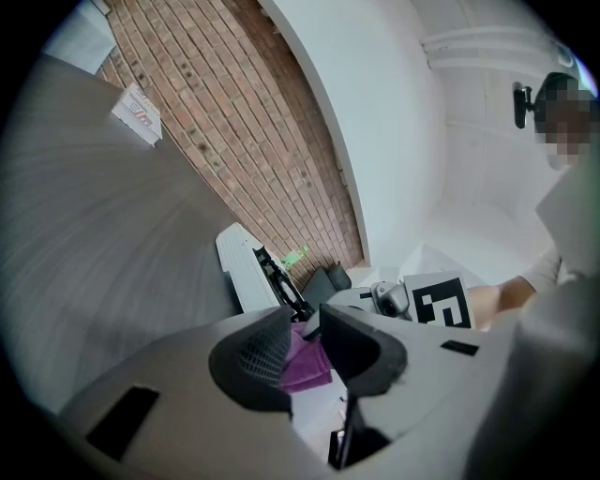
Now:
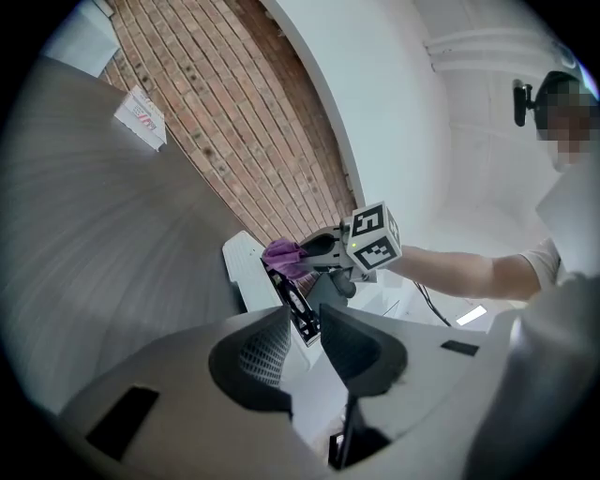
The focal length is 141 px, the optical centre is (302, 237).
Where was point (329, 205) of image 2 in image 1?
[324, 200]
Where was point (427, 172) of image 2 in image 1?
[421, 168]
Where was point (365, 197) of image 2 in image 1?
[359, 193]
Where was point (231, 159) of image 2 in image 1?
[225, 155]
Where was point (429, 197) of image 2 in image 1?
[424, 193]
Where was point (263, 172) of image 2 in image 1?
[258, 168]
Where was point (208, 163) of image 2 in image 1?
[203, 158]
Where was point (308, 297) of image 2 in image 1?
[304, 292]
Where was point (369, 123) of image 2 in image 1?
[363, 118]
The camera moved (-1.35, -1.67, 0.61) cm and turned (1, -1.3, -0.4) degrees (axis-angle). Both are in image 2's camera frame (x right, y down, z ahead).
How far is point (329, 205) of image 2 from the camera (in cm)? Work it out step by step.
Match in image 1: (324, 200)
Lens distortion: small
With the camera's turn undone = (324, 200) rotated by (-1, 1.3, 0.4) degrees = (327, 203)
Shift in x = 327 - 329 = -2 px, too small to triangulate
Depth by eye ≈ 90.9 cm
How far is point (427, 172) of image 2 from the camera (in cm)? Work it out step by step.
Match in image 1: (421, 168)
Lens distortion: too large to triangulate
Depth by eye ≈ 102.6 cm
